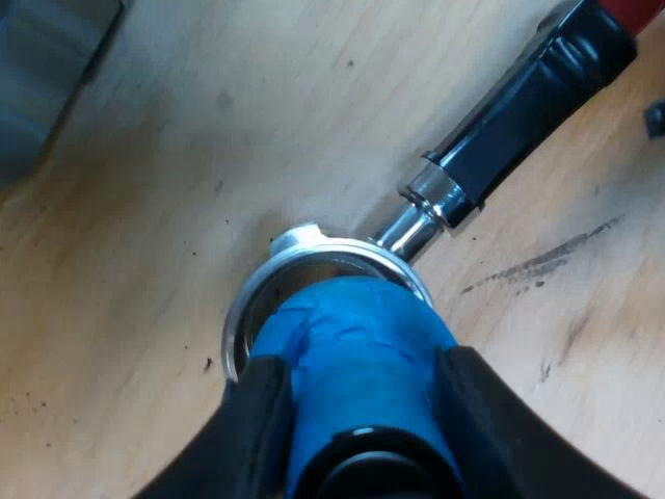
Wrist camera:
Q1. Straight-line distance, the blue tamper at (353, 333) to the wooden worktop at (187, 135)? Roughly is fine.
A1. 101 mm

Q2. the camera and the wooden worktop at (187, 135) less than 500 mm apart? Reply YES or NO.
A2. YES

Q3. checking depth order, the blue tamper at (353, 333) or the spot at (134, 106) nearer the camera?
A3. the blue tamper at (353, 333)

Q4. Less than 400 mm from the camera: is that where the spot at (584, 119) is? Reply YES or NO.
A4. YES

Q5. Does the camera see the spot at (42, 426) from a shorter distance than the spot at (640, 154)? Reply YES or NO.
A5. YES

